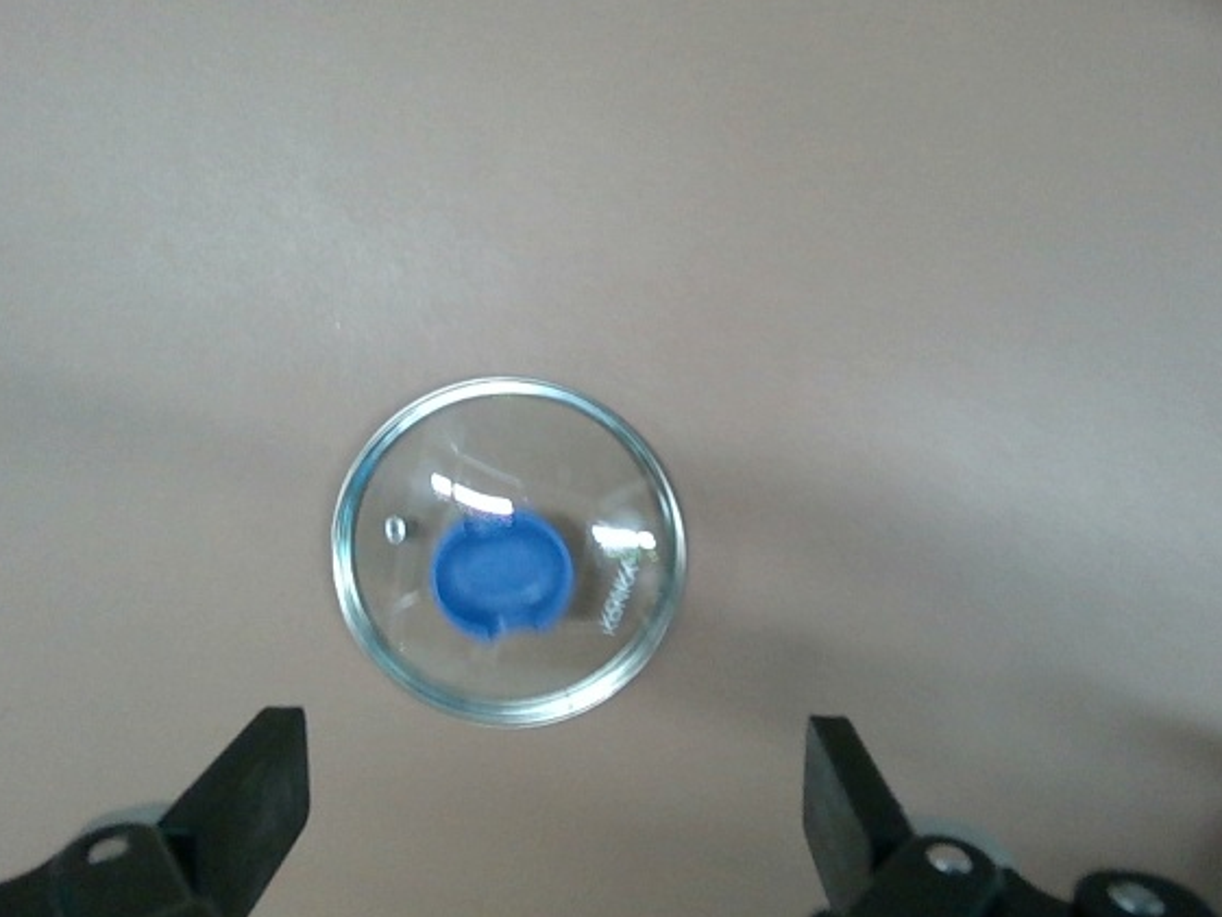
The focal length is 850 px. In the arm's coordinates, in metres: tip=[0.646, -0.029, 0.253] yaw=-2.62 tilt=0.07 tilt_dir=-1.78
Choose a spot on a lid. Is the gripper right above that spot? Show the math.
Lid: at (508, 541)
Where the gripper would land: (567, 567)
Gap right in the picture ≈ -0.026 m
Gap up in the picture ≈ 0.011 m
Picture right, in the arm's axes = (cos(yaw), sin(yaw)) = (cos(-2.62), sin(-2.62)) = (-0.867, -0.498)
Picture up, in the arm's axes = (-sin(yaw), cos(yaw)) = (0.498, -0.867)
Move = gap right × picture right + gap up × picture up = -0.026 × (-0.867, -0.498) + 0.011 × (0.498, -0.867) = (0.028, 0.003) m
Target = tip + move = (0.646, -0.029) + (0.028, 0.003) = (0.674, -0.026) m
Distance to move = √(0.028² + 0.003²) = 0.028 m
Lined up (within 0.02 m)? 0.028 ≥ 0.02, so no
